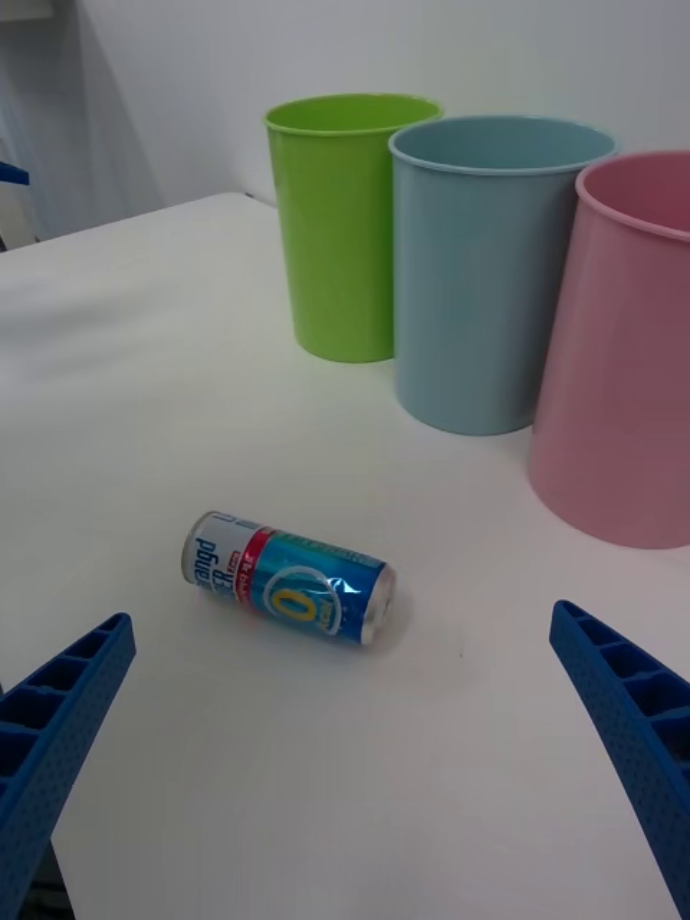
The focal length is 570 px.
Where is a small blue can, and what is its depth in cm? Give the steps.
Position in the image: (288, 577)
Opposite edges: (183, 548), (387, 609)
Apparent size = √((387 − 183)² + (609 − 548)²) = 213 px
Actual size ≈ 13.7 cm
Depth = focal length × actual size / apparent size = 570 × 13.7 / 213 = 36.7 cm
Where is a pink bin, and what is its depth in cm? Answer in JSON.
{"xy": [624, 345], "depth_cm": 32.0}
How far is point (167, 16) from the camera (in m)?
0.985
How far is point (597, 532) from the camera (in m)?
0.407
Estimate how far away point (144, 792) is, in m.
0.301
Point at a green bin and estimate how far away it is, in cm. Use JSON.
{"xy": [345, 216], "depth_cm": 49.4}
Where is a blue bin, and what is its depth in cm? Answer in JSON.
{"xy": [486, 266], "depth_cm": 39.7}
